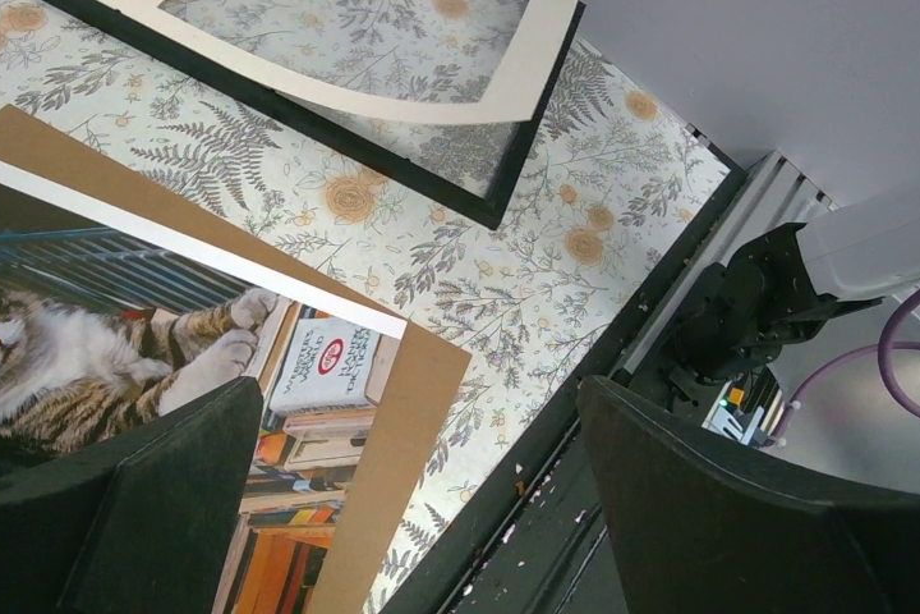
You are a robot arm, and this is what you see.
Q1. my fingertips and the floral cloth at x=516, y=291, less than 46 cm apart? Reply YES or NO.
A1. YES.

Q2. How far does the arm still need to advance before the fingertips are even with the cat at x=23, y=371 in cm?
A2. Something like 11.2 cm.

Q3. How big is the sideways gap from the hand to the cat at x=23, y=371, and which way in cm?
A3. Probably 25.8 cm to the left.

